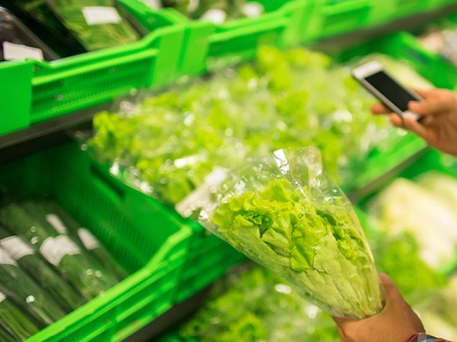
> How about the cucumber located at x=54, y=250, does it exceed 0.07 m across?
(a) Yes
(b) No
b
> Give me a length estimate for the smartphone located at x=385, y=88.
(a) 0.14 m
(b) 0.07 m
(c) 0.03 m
a
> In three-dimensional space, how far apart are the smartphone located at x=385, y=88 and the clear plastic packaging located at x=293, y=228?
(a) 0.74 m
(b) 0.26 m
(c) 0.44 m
c
